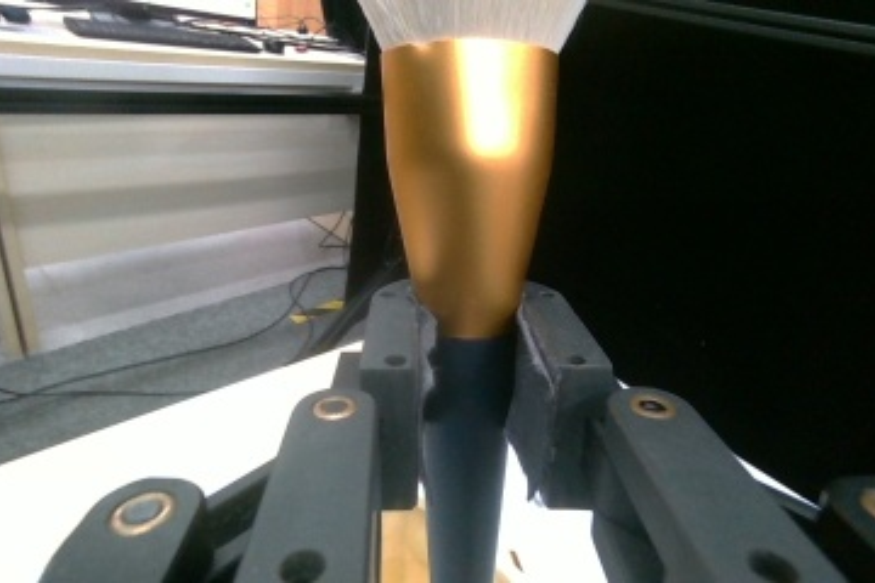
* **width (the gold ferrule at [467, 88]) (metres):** 0.025
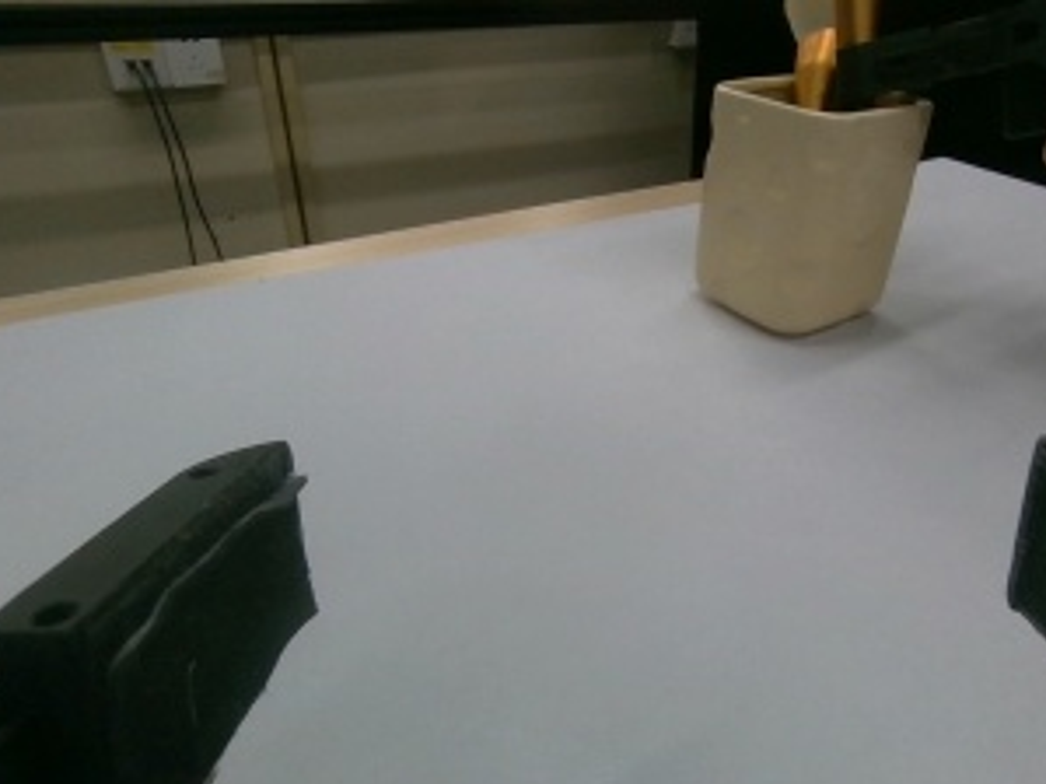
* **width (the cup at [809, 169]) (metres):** 0.097
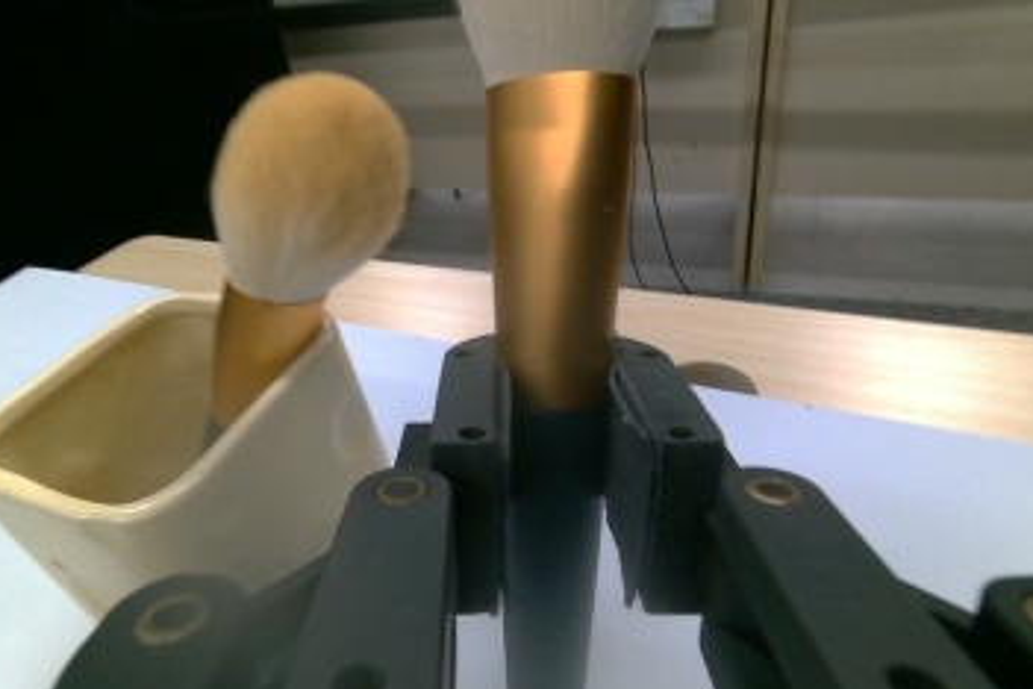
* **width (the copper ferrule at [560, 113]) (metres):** 0.015
